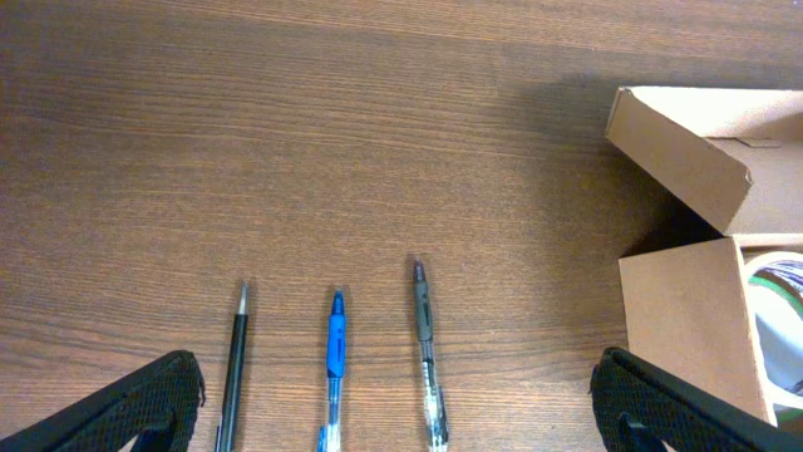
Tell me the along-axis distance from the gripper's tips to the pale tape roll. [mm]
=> 124 mm.
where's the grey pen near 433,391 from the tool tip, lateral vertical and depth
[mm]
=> 21 mm right; 151 mm down; 130 mm forward.
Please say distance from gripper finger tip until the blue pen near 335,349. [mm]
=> 190 mm.
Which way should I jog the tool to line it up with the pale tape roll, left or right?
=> Right.
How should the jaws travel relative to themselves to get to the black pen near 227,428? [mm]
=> 113 mm left; 160 mm down; 107 mm forward.
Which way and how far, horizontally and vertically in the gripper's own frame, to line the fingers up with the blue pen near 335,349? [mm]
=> 45 mm left; 122 mm down.
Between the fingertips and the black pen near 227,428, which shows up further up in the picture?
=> The fingertips.
